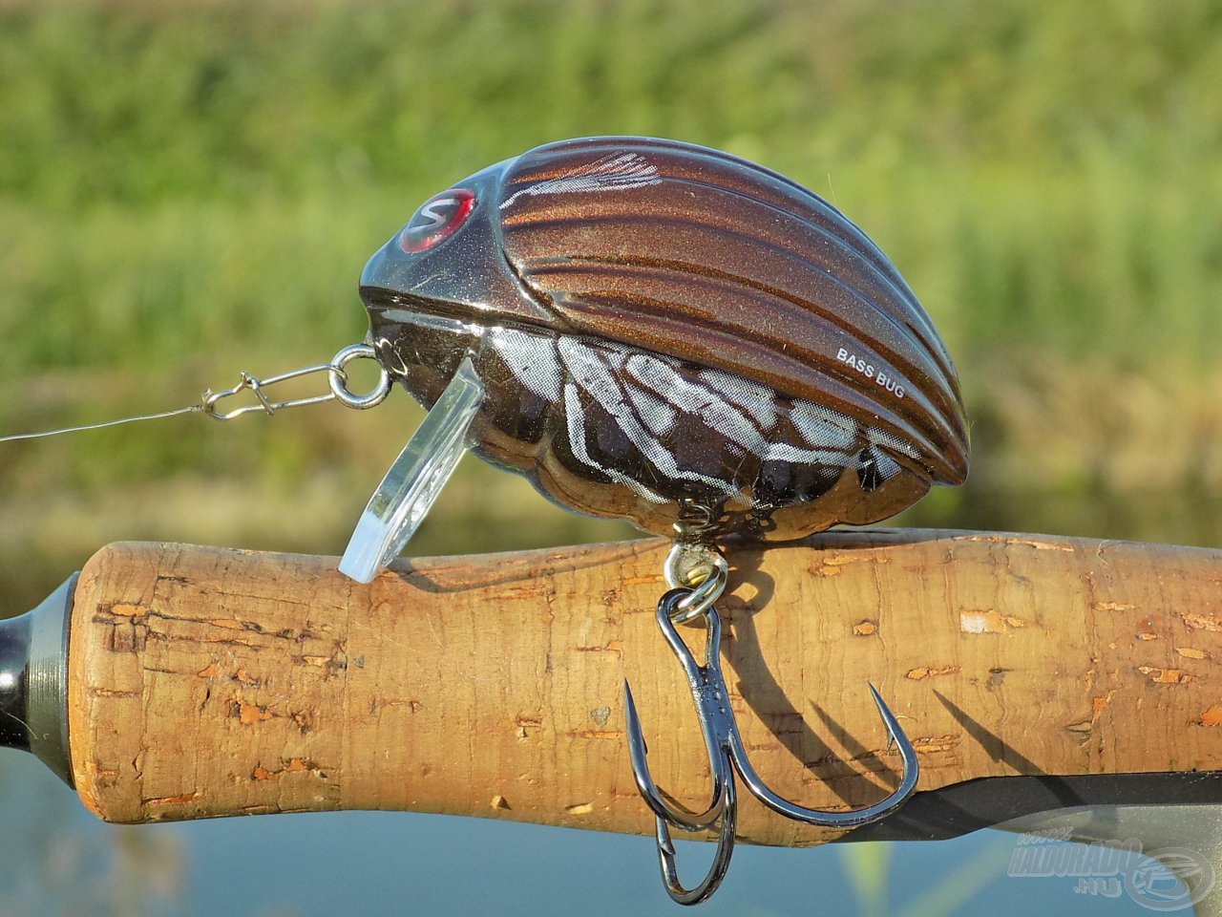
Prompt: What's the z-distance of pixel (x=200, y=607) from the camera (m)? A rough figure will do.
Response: It's about 0.18 m away.

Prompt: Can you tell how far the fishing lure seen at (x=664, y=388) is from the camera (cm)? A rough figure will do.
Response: It's 17 cm away.

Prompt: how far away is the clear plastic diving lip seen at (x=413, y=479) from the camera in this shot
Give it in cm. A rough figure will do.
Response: Around 17 cm.

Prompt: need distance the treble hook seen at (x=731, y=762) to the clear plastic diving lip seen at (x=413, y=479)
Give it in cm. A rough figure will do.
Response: Just about 4 cm.

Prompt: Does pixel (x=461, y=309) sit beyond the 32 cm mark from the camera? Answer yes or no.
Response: No

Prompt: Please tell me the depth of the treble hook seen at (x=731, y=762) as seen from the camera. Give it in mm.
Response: I'd say 174 mm.

